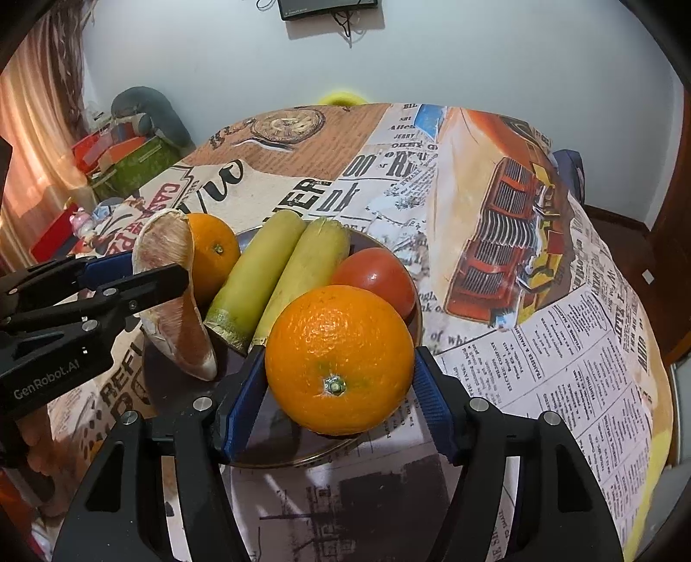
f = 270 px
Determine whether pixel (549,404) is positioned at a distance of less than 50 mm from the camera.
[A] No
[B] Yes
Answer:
A
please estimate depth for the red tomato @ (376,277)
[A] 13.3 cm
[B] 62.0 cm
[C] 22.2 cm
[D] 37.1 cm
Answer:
A
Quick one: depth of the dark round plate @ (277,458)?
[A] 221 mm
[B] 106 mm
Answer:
B
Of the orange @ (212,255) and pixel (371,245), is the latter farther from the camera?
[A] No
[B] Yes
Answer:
B
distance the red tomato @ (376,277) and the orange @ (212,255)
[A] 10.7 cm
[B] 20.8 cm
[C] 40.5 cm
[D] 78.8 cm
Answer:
A
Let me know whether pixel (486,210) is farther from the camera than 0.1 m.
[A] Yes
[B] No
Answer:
A
